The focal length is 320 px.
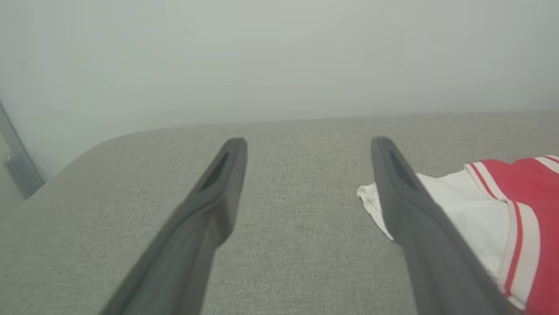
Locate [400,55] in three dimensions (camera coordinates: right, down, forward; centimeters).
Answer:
(22.5, -19.1, 55.3)

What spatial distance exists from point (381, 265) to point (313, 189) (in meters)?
0.104

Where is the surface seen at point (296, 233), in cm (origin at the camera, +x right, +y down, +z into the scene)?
(1.4, 6.4, 27.5)

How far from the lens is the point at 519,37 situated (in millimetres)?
508

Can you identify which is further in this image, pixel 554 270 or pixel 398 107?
pixel 398 107

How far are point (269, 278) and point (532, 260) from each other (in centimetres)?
18.3

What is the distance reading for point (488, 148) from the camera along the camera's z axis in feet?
1.100

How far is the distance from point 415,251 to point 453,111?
63.3 cm

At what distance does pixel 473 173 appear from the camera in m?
0.294

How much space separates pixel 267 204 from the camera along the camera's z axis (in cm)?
31.0

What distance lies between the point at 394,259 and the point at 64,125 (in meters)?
0.751

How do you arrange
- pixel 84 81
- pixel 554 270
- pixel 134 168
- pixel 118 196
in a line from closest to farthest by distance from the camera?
pixel 554 270, pixel 118 196, pixel 134 168, pixel 84 81

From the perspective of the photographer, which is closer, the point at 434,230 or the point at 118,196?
the point at 434,230

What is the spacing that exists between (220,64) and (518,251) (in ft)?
1.794

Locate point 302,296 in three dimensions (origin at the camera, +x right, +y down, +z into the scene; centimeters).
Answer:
(1.7, 9.7, 22.9)

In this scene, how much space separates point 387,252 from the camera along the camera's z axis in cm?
24.5

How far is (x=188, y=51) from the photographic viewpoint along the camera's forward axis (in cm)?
59.9

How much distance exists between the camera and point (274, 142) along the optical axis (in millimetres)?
415

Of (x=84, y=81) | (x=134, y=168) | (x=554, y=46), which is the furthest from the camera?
(x=84, y=81)

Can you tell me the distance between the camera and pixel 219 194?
8.3 centimetres

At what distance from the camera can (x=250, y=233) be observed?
283 mm

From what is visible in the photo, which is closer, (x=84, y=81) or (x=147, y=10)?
(x=147, y=10)

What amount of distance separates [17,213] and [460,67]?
69.4 centimetres
